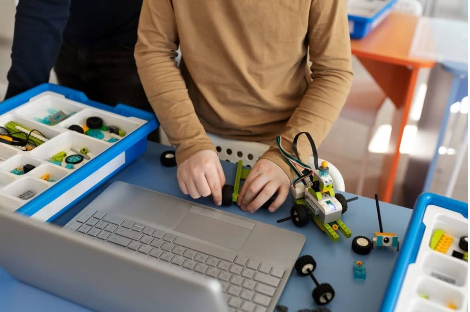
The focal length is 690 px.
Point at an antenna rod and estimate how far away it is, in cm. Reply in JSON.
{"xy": [378, 213], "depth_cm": 101.8}
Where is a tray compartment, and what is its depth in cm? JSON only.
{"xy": [106, 121], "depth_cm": 118.3}
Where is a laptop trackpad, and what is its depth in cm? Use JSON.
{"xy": [213, 230], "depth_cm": 100.4}
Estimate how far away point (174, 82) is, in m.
1.20
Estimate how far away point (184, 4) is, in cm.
115.3
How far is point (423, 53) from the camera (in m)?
1.65
